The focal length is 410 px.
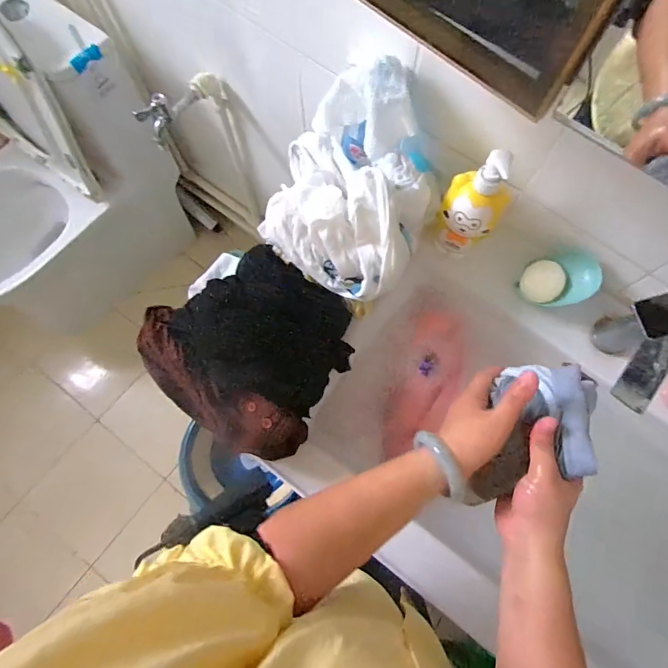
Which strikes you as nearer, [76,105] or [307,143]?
[307,143]

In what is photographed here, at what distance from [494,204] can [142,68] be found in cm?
96.1

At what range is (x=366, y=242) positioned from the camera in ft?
1.664

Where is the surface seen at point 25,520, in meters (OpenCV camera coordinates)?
(-0.910, 0.552, 1.255)

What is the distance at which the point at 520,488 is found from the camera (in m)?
0.375

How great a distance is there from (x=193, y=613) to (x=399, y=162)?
50.6cm

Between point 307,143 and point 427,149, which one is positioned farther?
point 427,149

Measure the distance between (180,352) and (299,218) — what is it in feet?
0.726

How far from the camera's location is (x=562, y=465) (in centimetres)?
36.4

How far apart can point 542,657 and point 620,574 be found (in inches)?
14.15

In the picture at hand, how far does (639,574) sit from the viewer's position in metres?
0.546

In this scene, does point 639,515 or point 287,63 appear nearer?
point 639,515

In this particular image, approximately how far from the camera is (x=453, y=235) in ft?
1.867

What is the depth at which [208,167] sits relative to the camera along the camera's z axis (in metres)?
1.339

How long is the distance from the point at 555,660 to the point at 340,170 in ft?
1.743

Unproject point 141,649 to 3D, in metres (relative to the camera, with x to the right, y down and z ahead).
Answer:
(-0.100, 0.165, 0.218)

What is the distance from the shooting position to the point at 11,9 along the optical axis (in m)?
0.821

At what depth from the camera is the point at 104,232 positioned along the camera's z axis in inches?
45.31

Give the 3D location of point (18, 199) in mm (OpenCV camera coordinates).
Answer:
(-886, -381, 1202)

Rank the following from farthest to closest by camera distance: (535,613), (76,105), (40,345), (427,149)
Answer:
(40,345) → (76,105) → (427,149) → (535,613)

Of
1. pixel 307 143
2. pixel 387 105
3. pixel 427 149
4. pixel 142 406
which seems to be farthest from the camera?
pixel 142 406

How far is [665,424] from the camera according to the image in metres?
0.556

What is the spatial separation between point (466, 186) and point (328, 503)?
0.414 metres
